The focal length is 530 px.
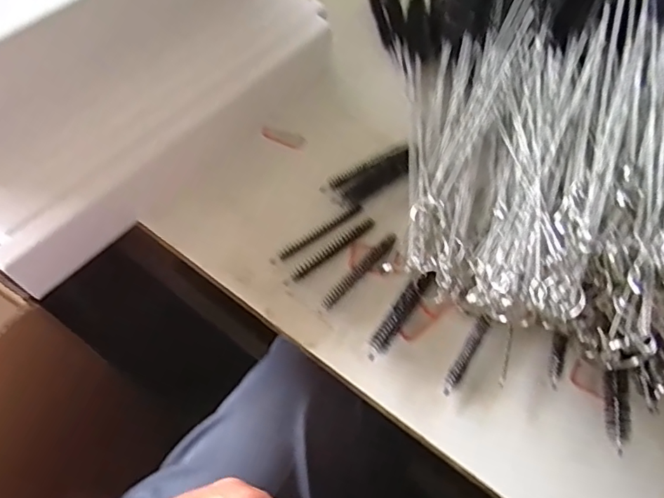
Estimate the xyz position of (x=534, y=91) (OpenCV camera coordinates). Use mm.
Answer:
(151, -117, 395)

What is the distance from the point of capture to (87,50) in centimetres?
38.3

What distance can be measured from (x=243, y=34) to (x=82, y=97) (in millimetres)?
132

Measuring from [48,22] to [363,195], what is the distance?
0.257m

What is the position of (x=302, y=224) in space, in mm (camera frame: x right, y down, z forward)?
(-23, -19, 411)

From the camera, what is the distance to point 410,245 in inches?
15.50

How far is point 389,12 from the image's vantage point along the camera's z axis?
506 mm

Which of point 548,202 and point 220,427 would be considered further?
point 220,427

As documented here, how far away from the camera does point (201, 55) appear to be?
1.352 ft

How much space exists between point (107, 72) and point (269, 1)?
14.2cm

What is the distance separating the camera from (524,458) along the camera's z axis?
343 millimetres

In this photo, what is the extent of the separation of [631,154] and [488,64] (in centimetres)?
13.7

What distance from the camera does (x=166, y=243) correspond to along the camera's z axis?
0.405m

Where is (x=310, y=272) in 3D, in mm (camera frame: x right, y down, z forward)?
(-16, 17, 392)

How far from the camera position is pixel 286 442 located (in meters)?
0.375

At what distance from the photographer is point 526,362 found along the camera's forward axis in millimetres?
366

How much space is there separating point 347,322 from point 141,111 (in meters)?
0.220

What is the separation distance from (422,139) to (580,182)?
0.128 m

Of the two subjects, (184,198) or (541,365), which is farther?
(184,198)

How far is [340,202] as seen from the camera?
0.421 meters

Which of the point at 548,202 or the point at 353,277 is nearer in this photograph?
the point at 548,202
